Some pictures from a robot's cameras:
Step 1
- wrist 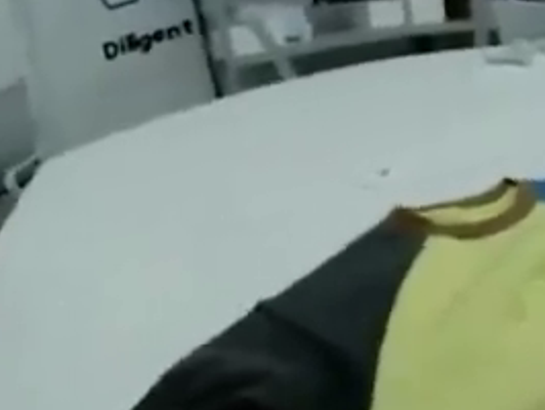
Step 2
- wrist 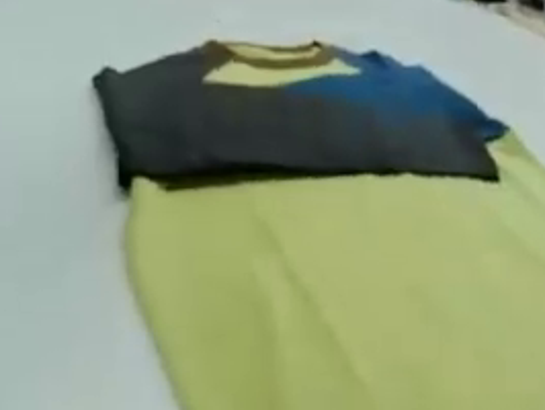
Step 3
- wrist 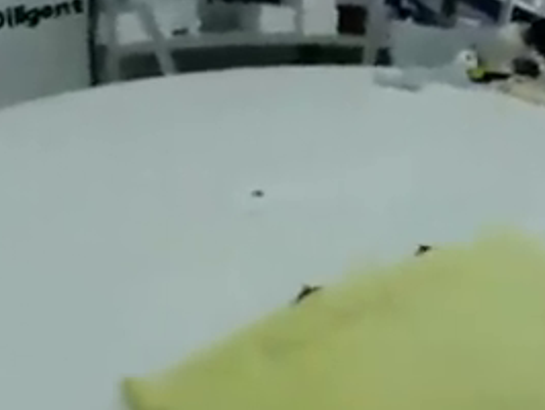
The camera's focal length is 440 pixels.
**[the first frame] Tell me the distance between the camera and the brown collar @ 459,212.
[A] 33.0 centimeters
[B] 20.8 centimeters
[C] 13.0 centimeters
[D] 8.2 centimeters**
[A] 33.0 centimeters

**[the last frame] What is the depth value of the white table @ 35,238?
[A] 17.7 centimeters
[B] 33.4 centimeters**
[B] 33.4 centimeters

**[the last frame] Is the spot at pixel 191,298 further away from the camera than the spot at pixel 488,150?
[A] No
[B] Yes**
[A] No

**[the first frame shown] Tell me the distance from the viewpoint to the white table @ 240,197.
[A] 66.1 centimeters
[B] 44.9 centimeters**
[B] 44.9 centimeters

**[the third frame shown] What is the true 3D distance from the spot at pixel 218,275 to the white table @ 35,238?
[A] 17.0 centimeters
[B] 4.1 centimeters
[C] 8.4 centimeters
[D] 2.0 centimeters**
[A] 17.0 centimeters

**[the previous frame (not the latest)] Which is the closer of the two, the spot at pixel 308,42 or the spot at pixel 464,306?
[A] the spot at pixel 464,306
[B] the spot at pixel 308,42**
[A] the spot at pixel 464,306

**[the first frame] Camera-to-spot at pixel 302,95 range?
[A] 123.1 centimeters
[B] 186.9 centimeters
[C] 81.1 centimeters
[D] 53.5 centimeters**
[C] 81.1 centimeters

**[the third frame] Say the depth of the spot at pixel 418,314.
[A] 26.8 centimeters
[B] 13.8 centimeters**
[A] 26.8 centimeters

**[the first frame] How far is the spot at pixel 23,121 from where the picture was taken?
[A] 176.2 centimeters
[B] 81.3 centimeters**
[A] 176.2 centimeters

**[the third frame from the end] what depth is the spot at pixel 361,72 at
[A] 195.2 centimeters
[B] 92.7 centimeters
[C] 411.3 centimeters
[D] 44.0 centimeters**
[B] 92.7 centimeters

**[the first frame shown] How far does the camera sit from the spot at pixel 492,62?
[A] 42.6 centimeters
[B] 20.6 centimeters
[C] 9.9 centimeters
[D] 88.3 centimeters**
[D] 88.3 centimeters

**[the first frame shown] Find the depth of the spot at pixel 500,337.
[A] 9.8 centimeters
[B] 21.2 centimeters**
[B] 21.2 centimeters

